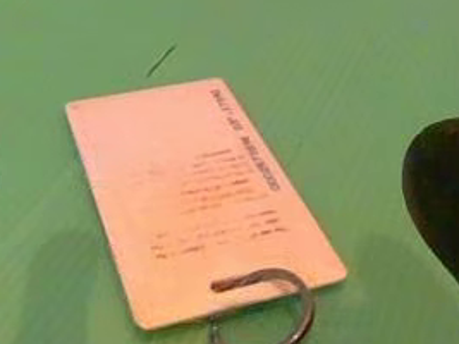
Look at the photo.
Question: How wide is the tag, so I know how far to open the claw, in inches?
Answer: 2.1

